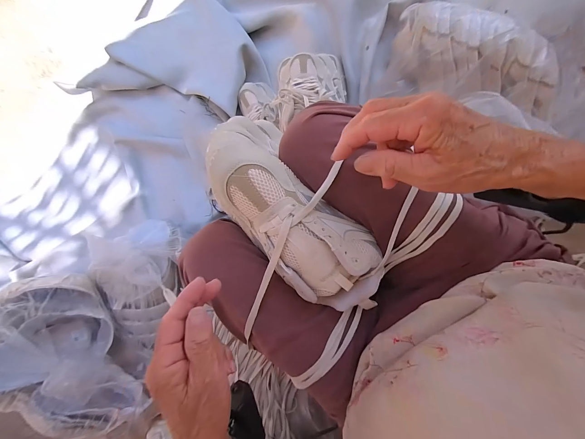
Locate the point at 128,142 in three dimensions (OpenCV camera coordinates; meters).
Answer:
(-0.502, -0.236, 0.778)

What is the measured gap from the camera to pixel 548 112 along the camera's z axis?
53.3 centimetres

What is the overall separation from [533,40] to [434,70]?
0.546 ft

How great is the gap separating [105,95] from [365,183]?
2.911 ft

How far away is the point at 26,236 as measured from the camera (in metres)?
0.855

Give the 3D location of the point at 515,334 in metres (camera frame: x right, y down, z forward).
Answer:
(0.191, 0.098, 0.218)

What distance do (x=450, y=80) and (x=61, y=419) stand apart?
1.083m

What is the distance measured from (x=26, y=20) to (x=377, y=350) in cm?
140.5

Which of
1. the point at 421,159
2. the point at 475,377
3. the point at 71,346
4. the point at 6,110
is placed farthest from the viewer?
the point at 6,110

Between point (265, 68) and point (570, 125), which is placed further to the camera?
point (265, 68)

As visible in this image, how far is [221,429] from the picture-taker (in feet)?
0.663

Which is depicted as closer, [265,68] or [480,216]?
[480,216]

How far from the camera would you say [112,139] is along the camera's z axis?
0.788m

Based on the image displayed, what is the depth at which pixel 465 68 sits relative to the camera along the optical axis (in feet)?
1.773

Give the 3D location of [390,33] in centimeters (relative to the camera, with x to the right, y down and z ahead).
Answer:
(24.1, -45.8, 62.8)

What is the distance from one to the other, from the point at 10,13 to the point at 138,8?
473 millimetres

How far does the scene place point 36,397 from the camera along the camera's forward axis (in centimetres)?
51.5

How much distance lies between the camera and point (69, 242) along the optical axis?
825mm

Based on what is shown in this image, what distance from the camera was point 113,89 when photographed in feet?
2.469

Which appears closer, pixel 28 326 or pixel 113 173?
pixel 28 326

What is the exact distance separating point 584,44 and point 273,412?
3.633 feet

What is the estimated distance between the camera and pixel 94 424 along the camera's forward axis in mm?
550

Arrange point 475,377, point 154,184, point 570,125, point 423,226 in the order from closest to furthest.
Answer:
point 475,377 → point 423,226 → point 570,125 → point 154,184
